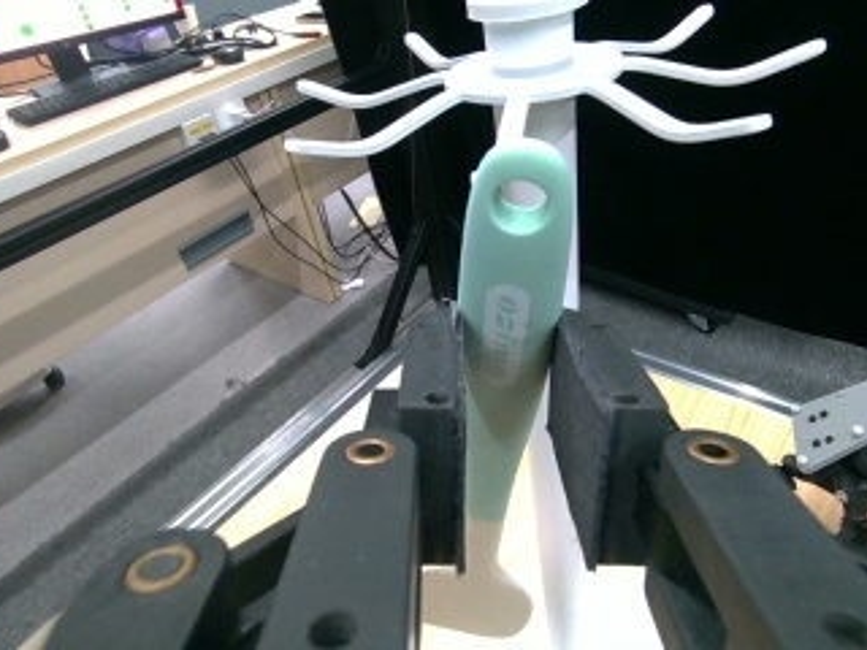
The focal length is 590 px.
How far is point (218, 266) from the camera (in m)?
2.106
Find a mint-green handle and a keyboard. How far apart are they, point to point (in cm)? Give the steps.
Mint-green handle: pixel (516, 236), depth ≈ 9.2 cm
Keyboard: pixel (85, 93), depth ≈ 134.0 cm
Gap in the image plane ≈ 99.0 cm
Depth gap = 134.0 − 9.2 = 124.8 cm
Total distance = √(gap in the image plane² + depth gap²) = √(99.0² + 124.8²) = 159.3 cm
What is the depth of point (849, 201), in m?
1.080
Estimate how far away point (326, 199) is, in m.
1.838
